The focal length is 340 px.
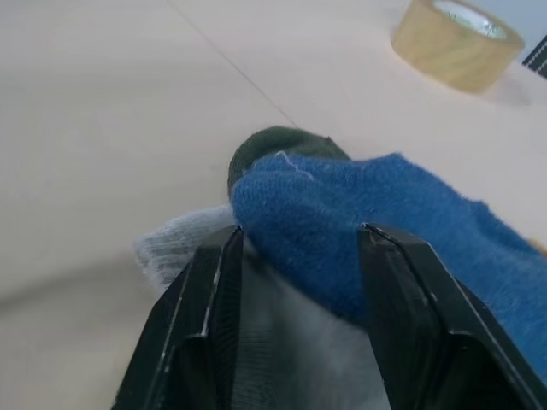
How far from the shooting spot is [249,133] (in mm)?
173

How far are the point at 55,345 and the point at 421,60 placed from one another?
1.078 ft

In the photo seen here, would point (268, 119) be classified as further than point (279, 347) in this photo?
Yes

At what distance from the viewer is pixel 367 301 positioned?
0.086 metres

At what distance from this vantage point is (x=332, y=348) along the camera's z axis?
0.091 meters

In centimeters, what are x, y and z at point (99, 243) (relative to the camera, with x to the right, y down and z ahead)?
(-5.6, 1.3, 11.1)

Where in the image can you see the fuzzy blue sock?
[402, 222]

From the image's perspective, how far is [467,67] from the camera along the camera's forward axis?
284mm

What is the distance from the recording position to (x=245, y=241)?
0.357ft

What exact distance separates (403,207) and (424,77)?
0.229 meters

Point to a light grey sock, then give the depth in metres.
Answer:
(184, 243), 0.095 metres

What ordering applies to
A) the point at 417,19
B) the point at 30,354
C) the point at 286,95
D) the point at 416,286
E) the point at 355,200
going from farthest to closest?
the point at 417,19
the point at 286,95
the point at 355,200
the point at 30,354
the point at 416,286

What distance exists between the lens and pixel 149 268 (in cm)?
9.0

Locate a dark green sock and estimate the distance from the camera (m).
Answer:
(274, 144), 0.158 m

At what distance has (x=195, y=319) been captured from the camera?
0.198ft

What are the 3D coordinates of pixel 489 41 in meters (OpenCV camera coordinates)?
(0.178, -0.131, 0.268)

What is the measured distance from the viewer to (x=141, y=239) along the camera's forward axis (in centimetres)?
9.3

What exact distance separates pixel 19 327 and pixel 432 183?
0.460ft

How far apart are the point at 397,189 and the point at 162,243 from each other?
81 millimetres
